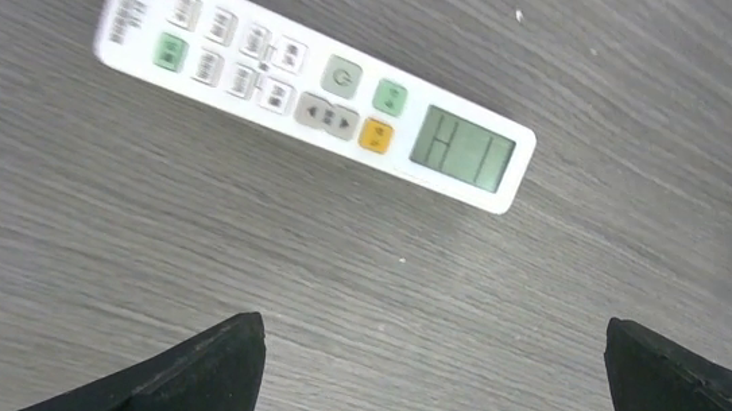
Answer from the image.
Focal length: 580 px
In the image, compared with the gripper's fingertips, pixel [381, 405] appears lower.
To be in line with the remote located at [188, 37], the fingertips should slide 7.6 cm to the left.
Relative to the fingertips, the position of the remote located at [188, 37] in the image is higher.
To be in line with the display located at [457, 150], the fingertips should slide 0.9 cm to the right.
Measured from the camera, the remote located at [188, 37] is 17.9 cm away.
